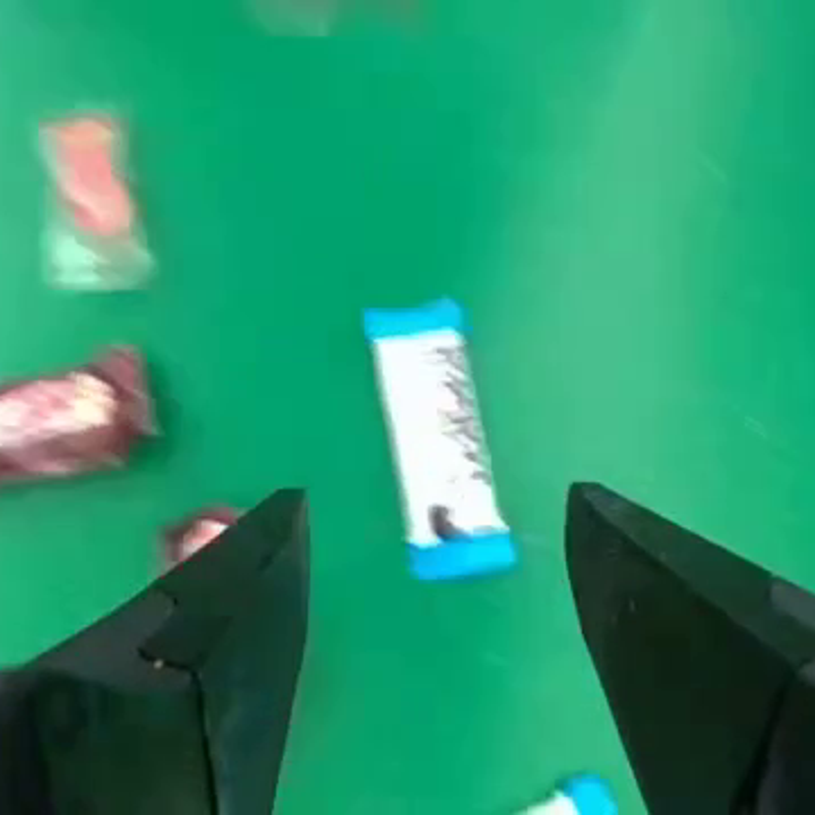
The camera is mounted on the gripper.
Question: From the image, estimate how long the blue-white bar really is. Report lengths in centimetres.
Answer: 9.7cm

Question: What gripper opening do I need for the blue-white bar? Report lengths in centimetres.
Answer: 3.2cm

